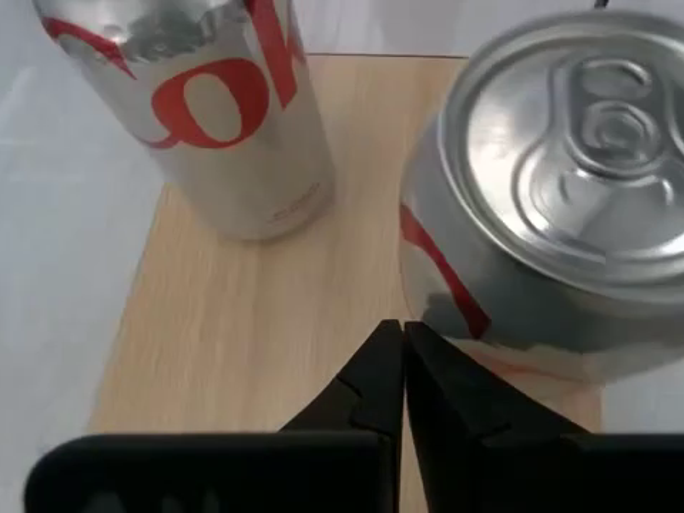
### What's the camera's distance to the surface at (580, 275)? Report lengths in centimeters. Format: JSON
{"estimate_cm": 8.8}

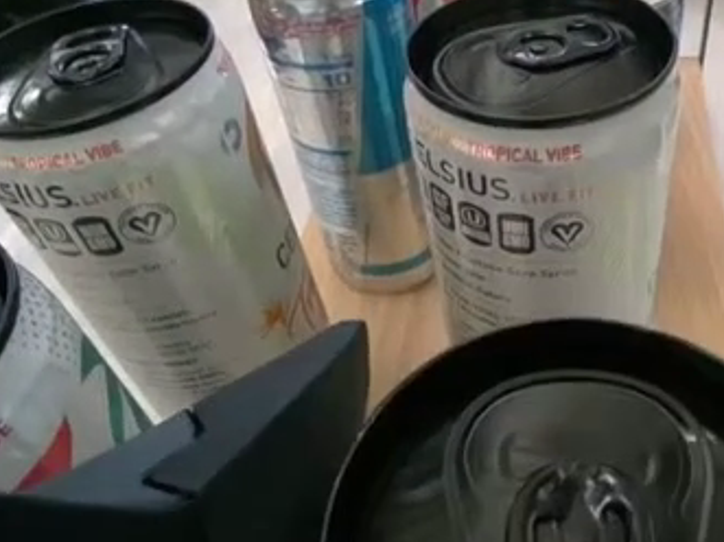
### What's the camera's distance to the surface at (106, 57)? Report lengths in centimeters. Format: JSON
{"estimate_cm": 16.9}

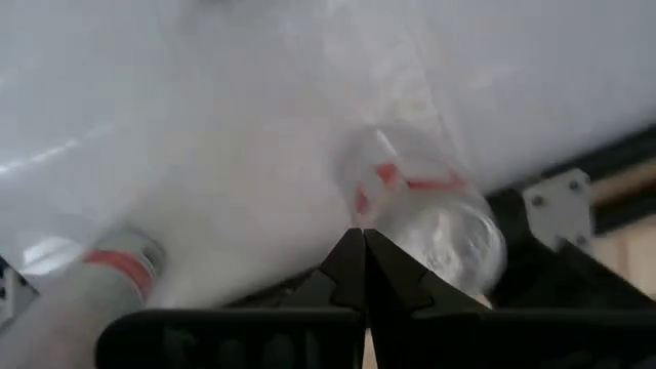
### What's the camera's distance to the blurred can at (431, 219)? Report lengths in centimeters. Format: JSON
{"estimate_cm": 14.2}

